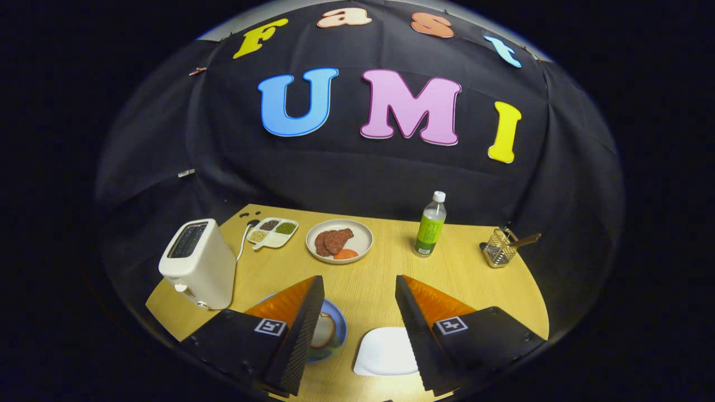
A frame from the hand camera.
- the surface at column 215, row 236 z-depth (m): 0.311
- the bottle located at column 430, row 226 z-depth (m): 0.435
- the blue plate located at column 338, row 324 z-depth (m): 0.287
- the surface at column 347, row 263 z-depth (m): 0.466
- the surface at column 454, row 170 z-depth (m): 0.601
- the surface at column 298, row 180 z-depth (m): 0.701
